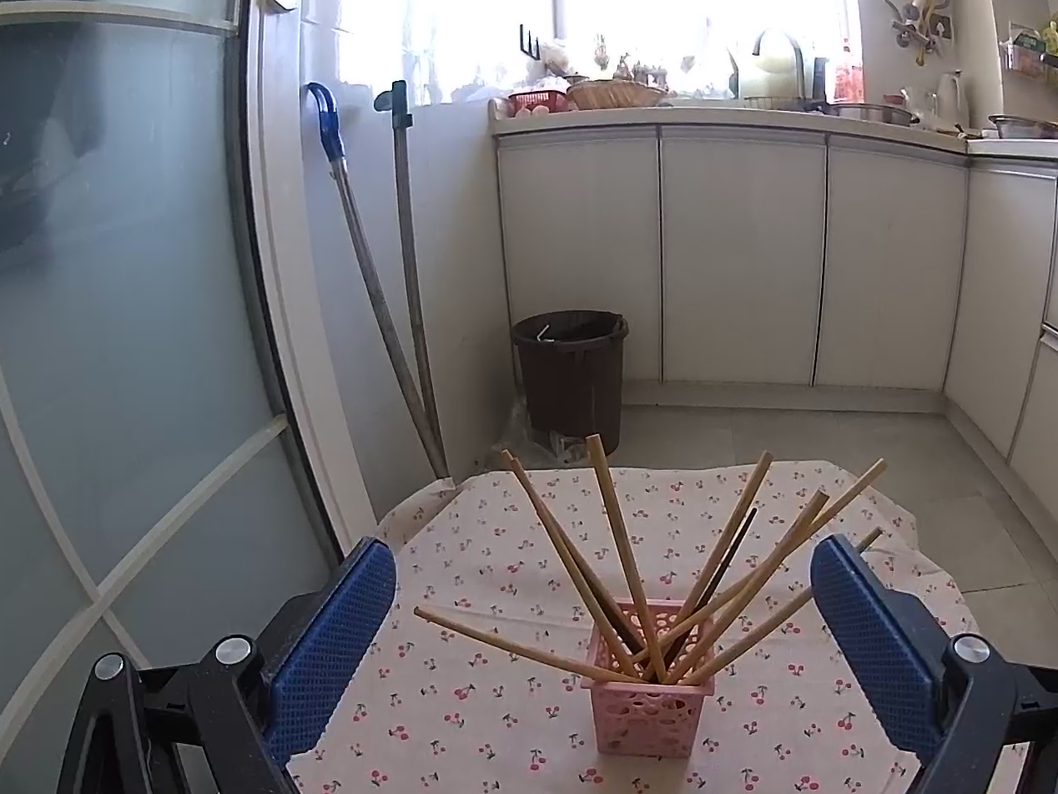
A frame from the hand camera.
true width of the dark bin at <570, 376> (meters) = 0.222
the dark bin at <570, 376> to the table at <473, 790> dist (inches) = 33.5
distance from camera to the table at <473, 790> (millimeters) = 276
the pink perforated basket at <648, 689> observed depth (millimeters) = 263
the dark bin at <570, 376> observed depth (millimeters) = 1063
